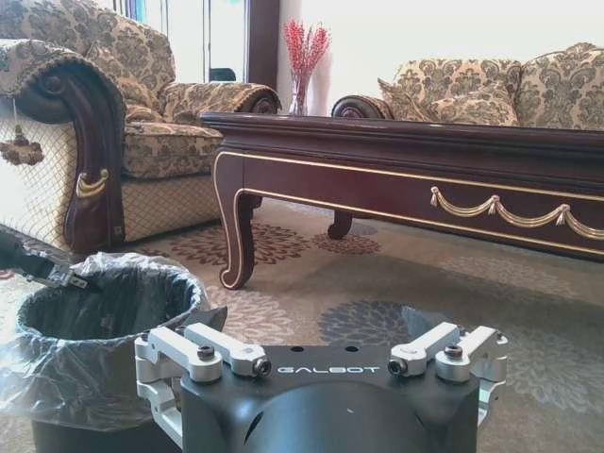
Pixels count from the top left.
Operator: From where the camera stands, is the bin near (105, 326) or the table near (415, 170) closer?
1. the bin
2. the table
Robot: 1.
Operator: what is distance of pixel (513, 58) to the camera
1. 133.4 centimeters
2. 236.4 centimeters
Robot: 2.
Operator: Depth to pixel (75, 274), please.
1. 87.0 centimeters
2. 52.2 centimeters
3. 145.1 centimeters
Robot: 2.
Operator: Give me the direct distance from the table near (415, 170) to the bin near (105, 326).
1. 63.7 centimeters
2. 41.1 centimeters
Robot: 1.
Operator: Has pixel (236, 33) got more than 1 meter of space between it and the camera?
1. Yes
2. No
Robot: 1.
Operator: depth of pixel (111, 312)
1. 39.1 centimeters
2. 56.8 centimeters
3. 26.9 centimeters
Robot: 2.
